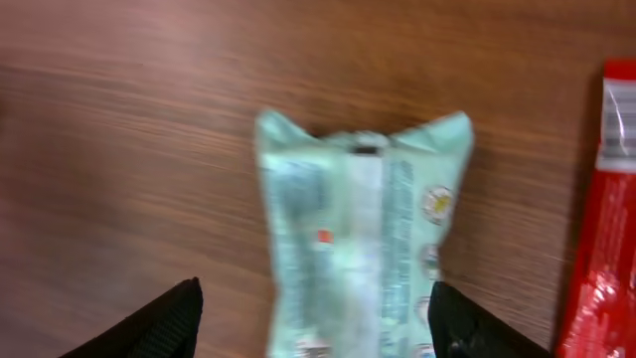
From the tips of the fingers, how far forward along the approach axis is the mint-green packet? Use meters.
0.026
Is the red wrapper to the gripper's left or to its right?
right
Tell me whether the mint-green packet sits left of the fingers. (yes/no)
No
